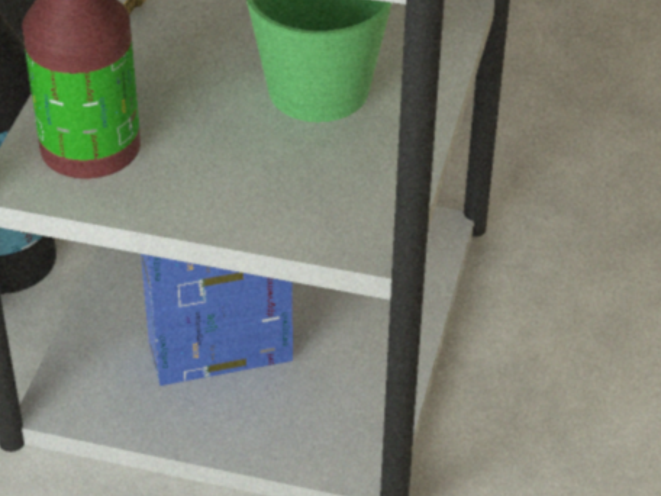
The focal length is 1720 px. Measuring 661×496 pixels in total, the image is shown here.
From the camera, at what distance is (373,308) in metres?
1.23

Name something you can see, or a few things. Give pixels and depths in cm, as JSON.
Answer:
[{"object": "cup", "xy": [316, 58], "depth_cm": 101.1}, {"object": "bottle", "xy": [81, 71], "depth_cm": 96.2}]

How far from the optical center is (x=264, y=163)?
3.379 feet

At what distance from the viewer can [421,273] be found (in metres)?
0.94

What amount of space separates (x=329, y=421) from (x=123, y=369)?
0.489 feet

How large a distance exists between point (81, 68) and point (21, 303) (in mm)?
332

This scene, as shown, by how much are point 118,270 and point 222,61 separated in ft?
0.72

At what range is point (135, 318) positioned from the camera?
1.22 metres

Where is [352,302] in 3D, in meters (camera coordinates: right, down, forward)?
(0.016, 0.039, 1.231)

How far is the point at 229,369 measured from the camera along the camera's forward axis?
117.7cm

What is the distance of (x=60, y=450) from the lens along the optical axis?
3.769 feet

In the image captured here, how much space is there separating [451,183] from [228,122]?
1.092 feet

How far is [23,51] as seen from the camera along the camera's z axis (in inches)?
45.31

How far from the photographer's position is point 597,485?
3.729ft

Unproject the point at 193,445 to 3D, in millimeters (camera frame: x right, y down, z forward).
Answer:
(-91, 131, 1134)
